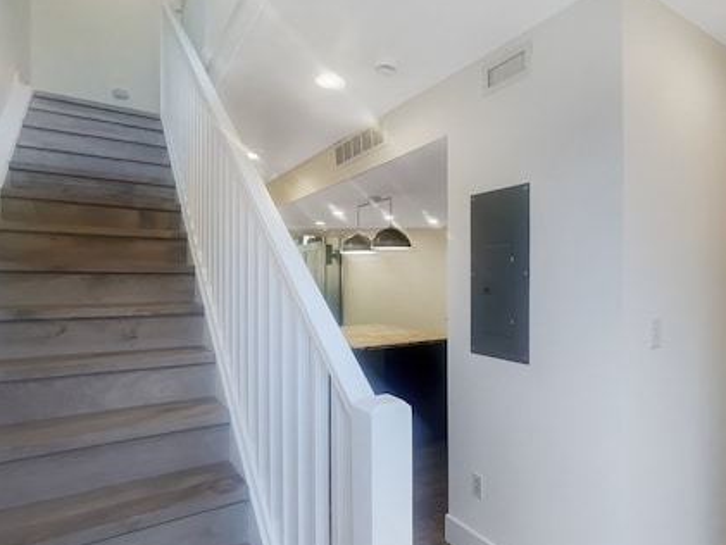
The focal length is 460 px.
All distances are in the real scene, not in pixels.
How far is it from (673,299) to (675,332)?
14 cm

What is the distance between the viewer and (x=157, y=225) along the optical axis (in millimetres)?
2707

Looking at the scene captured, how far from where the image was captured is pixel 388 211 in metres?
5.08

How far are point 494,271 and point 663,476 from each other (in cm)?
111

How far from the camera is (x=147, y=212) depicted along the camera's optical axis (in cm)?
270

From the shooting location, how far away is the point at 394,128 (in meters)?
2.98

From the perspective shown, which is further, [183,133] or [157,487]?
[183,133]

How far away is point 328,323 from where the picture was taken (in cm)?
107

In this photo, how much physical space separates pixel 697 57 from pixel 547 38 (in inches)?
26.3

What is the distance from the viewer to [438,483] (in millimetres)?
3123

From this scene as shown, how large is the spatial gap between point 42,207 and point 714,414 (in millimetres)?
3327

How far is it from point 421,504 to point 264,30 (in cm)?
277

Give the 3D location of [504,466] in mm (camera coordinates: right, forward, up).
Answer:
(672, 2038, -912)

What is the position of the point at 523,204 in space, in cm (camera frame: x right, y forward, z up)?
(72, 195, 30)

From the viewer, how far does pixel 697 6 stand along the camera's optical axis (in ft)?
5.48

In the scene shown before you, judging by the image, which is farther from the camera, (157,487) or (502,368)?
(502,368)

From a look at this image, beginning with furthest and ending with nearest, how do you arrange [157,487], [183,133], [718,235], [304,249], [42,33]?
[304,249]
[42,33]
[183,133]
[718,235]
[157,487]

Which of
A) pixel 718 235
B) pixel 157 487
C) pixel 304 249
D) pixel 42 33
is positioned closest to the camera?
pixel 157 487

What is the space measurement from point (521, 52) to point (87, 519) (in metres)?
2.27

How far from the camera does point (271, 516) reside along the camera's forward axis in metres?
1.36

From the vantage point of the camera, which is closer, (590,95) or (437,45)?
(590,95)

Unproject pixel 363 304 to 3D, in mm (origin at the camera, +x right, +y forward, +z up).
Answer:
(74, 8161, -576)

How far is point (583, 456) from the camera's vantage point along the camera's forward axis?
1653mm
